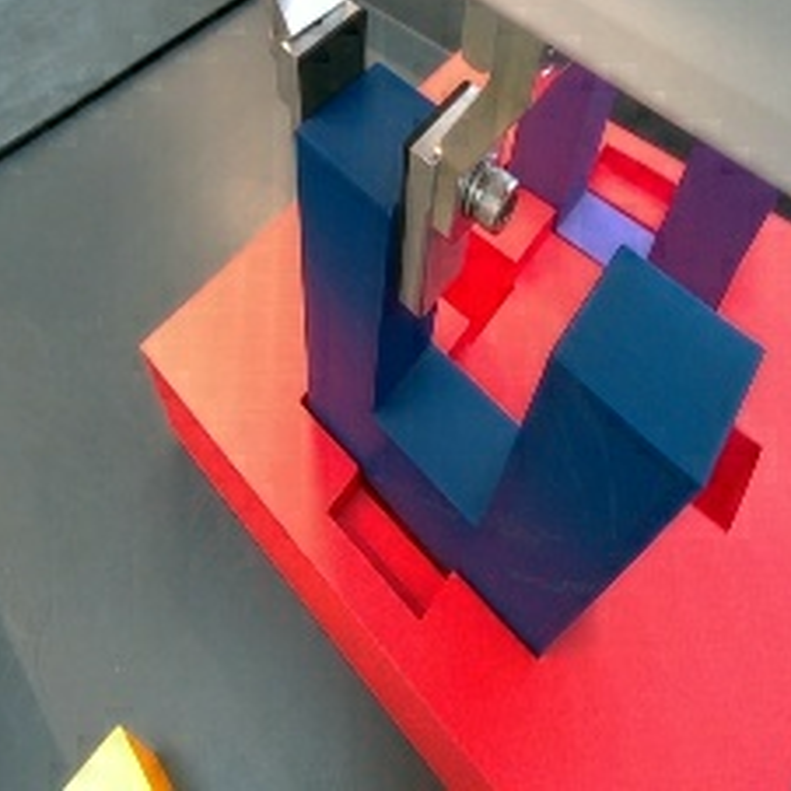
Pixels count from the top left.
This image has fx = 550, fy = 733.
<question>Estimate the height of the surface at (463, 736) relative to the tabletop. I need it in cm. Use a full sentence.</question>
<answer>Measured up from the tabletop, the surface at (463, 736) is at 5.4 cm.</answer>
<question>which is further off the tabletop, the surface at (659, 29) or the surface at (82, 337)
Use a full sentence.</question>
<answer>Of the surface at (659, 29) and the surface at (82, 337), the surface at (659, 29) is higher.</answer>
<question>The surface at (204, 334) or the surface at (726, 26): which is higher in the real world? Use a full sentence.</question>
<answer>The one that's higher is the surface at (726, 26).</answer>
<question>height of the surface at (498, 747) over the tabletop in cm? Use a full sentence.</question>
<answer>Measured up from the tabletop, the surface at (498, 747) is at 5.4 cm.</answer>
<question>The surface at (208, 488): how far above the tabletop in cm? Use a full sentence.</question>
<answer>Relative to the tabletop, the height of the surface at (208, 488) is 0.0 cm.</answer>
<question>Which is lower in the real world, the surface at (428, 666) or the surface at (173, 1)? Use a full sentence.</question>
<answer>The one that's lower is the surface at (173, 1).</answer>
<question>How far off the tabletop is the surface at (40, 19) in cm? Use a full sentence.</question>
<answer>Relative to the tabletop, the height of the surface at (40, 19) is 3.8 cm.</answer>
